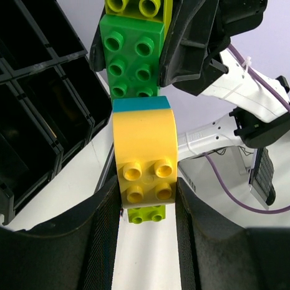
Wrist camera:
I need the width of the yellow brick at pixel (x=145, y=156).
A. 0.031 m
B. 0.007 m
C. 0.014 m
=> A
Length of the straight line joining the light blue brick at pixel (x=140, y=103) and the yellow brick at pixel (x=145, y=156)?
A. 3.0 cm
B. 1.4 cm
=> A
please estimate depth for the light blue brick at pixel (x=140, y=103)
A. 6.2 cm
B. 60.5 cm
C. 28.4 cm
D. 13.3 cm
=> D
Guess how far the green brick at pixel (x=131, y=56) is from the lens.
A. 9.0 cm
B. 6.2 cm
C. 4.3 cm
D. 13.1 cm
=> D
